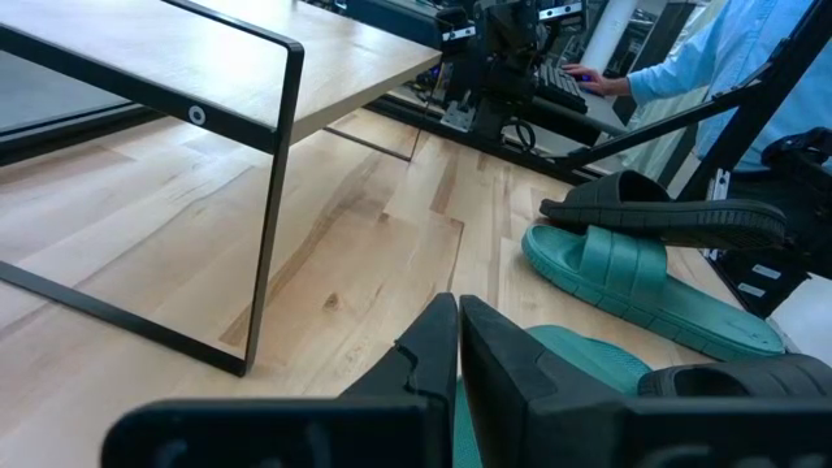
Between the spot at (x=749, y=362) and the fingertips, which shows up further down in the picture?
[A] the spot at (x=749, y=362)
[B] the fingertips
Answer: [A] the spot at (x=749, y=362)
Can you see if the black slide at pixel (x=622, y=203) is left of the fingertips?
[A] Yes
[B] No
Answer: [B] No
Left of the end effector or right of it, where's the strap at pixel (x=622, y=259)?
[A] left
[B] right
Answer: [B] right
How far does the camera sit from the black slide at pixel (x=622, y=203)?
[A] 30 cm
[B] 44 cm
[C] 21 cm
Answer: [B] 44 cm
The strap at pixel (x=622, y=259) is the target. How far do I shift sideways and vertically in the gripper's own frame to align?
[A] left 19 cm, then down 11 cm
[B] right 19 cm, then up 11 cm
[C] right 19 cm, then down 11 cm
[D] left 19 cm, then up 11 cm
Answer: [C] right 19 cm, then down 11 cm
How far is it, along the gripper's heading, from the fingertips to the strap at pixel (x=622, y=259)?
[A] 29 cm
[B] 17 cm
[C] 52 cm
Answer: [A] 29 cm
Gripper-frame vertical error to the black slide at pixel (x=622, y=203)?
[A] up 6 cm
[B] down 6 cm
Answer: [B] down 6 cm
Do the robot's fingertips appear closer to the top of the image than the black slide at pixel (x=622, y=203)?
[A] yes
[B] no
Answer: [B] no
